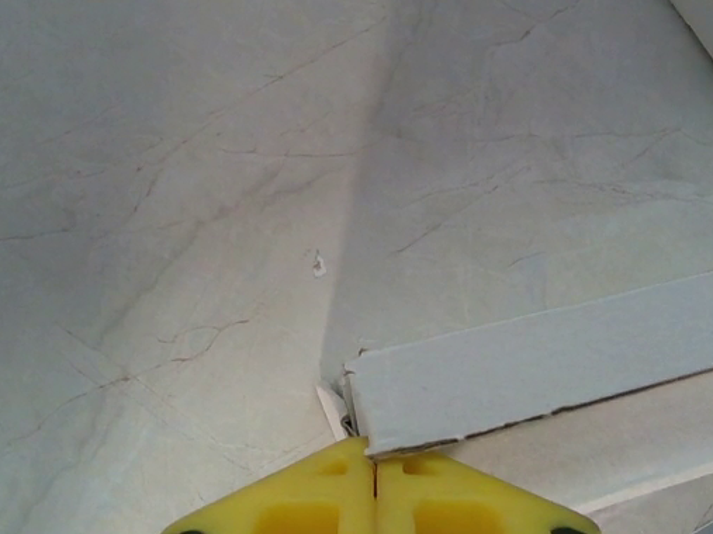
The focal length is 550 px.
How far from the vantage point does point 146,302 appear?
0.23 m

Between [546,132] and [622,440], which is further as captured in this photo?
[546,132]

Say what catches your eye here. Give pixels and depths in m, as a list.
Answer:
- paper box [577, 359]: 0.091 m

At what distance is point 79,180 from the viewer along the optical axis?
23.7 cm

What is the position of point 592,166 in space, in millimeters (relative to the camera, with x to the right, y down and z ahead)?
(113, -48, 259)

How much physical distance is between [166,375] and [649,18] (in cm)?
29.4

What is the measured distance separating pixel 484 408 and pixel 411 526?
25 millimetres

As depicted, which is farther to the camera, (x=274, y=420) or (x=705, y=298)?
(x=274, y=420)

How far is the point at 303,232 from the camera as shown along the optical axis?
240 mm

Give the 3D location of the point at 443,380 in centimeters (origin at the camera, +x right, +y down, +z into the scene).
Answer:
(1.4, 1.9, 9.1)

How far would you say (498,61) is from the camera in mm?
269

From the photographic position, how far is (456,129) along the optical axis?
25.8 cm

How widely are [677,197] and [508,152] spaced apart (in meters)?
0.09

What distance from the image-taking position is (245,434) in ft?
0.71

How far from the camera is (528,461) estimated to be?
0.270ft

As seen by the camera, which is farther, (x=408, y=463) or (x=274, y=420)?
(x=274, y=420)

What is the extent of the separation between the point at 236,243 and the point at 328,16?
12.2cm

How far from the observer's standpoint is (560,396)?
3.35 inches
